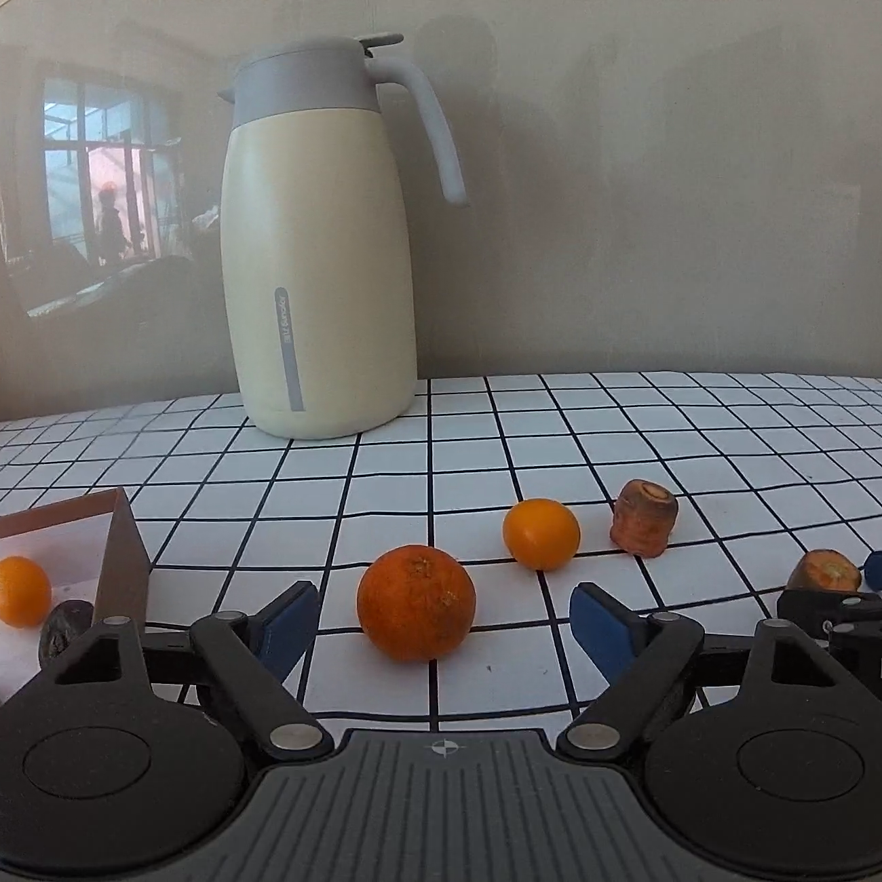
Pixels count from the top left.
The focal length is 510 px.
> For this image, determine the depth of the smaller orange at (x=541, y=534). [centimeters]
~20.5 centimeters
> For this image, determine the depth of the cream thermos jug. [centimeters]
~26.5 centimeters
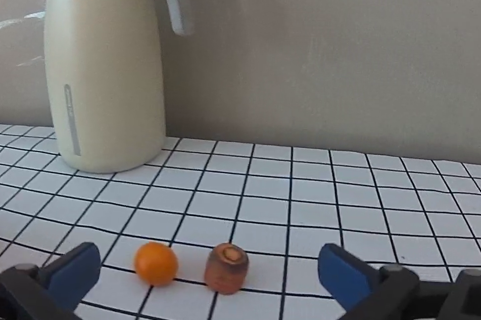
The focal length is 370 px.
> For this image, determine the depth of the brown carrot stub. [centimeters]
~24.3 centimeters
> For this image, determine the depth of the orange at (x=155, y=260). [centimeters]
~24.9 centimeters
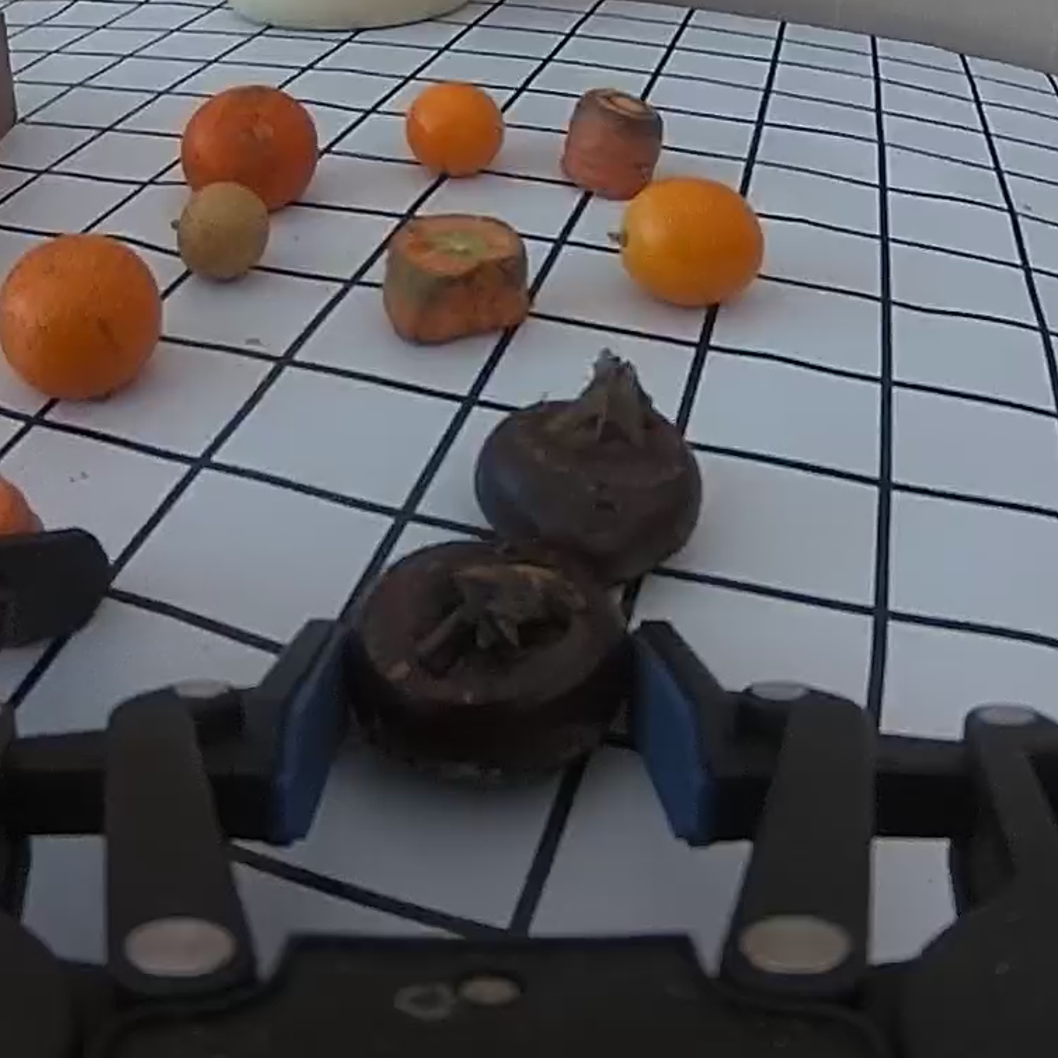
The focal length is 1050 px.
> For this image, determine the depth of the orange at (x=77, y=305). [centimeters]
~22.0 centimeters
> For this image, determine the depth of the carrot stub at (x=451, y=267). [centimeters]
~24.4 centimeters
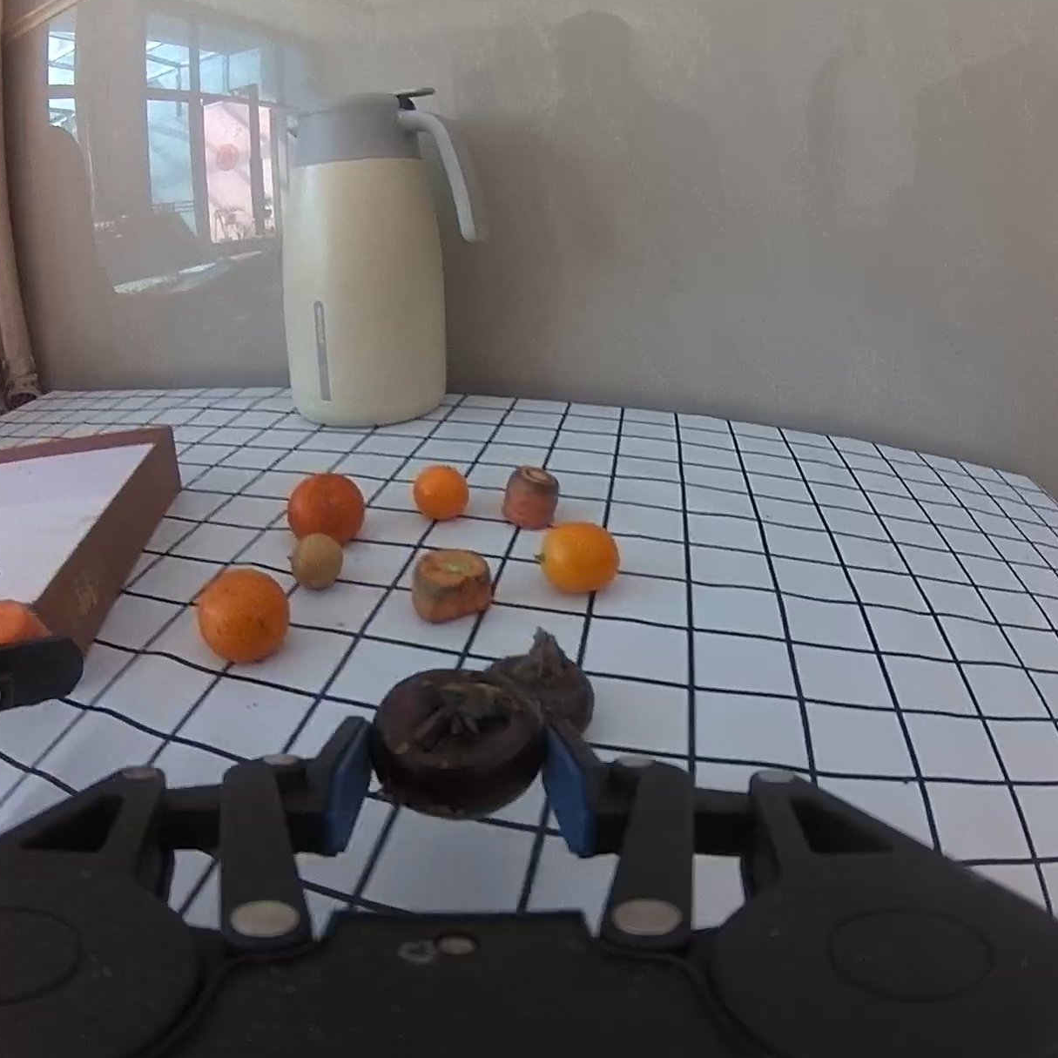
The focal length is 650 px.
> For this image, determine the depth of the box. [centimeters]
~38.0 centimeters
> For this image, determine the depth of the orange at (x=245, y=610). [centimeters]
~25.1 centimeters
